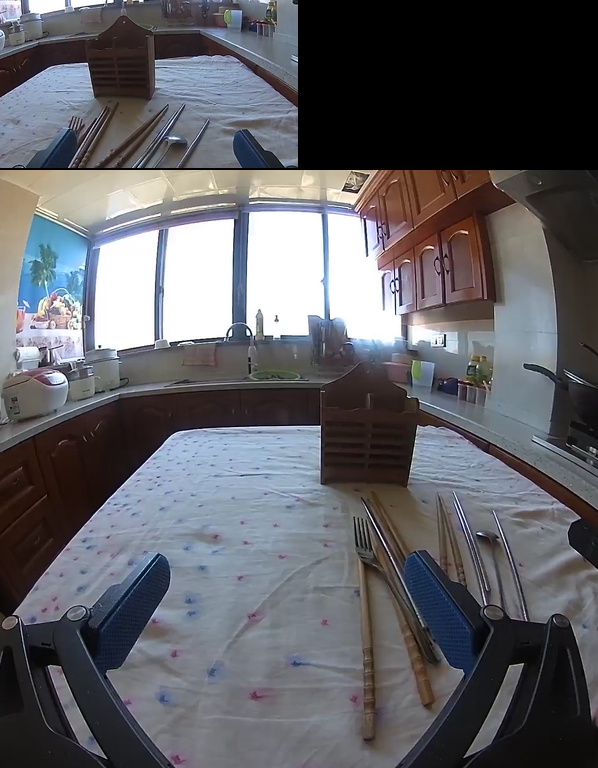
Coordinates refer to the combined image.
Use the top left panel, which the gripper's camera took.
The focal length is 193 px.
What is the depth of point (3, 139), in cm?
25.9
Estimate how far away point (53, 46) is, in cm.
153.2
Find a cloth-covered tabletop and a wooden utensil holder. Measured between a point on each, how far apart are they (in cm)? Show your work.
Cloth-covered tabletop: at (212, 79), depth ~ 52.6 cm
Wooden utensil holder: at (122, 60), depth ~ 41.2 cm
Offset in the image plane ~ 23.8 cm
Depth offset = 52.6 - 41.2 = 11.4 cm
Total distance = sqrt(offset in the image plane**2 + depth offset**2) = sqrt(23.8**2 + 11.4**2) = 26.4 cm
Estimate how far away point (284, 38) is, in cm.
80.8
